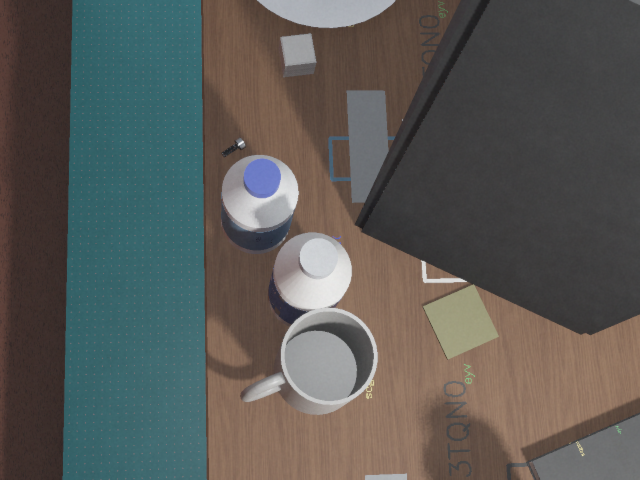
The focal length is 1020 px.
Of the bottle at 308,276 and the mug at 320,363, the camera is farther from the mug.
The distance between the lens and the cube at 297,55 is 0.97 metres.
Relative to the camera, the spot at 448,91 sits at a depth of 0.62 metres.
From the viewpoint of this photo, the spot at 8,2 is 1.33 metres away.
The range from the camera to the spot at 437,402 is 0.93 metres.
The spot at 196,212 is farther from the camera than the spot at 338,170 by 0.90 metres.
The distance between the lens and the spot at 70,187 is 1.87 metres.
